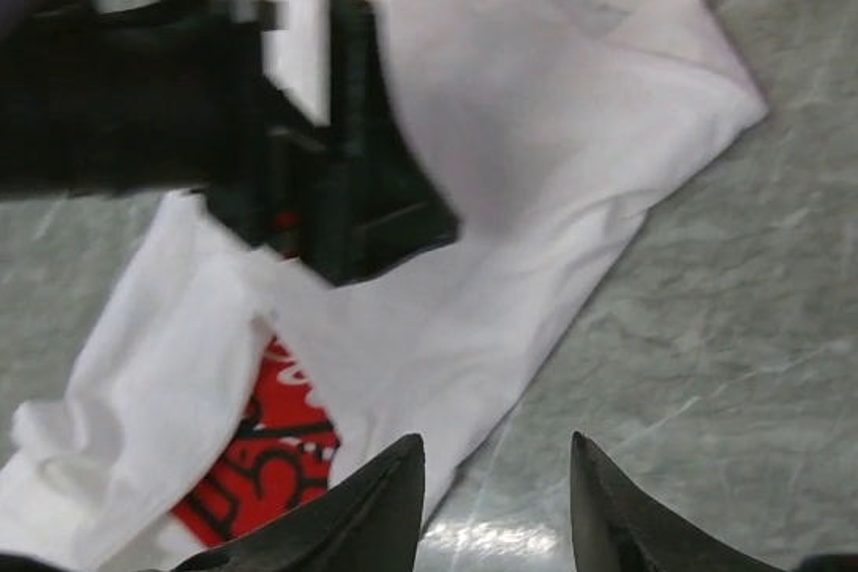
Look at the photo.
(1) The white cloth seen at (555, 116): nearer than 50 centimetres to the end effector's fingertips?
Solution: Yep
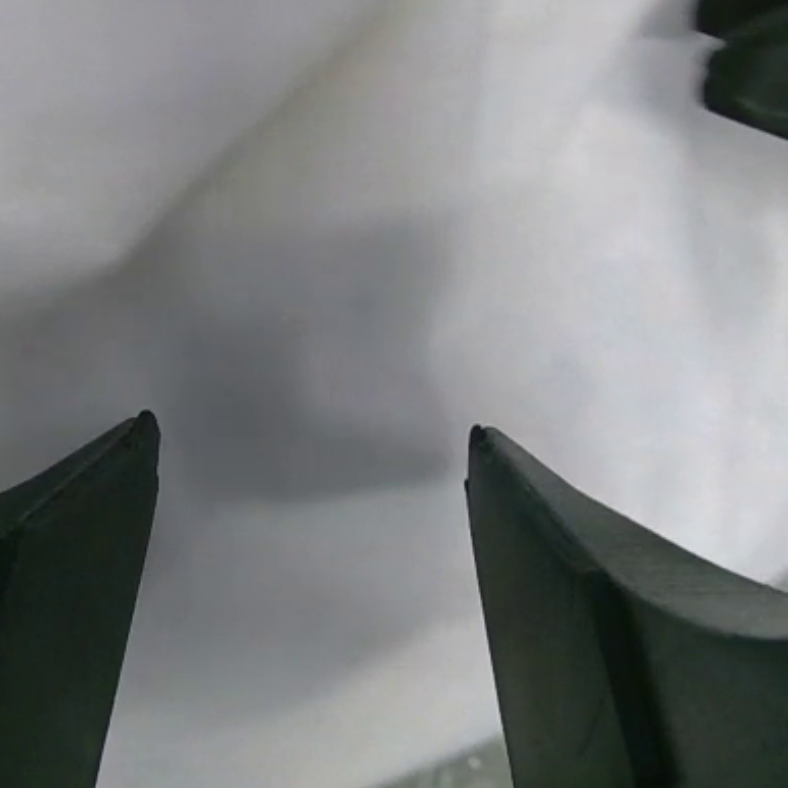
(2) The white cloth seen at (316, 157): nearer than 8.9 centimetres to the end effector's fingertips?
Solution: Yep
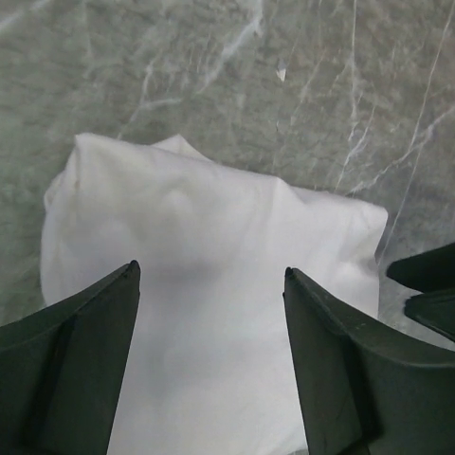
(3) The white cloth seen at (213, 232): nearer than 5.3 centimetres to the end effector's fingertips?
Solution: Nope
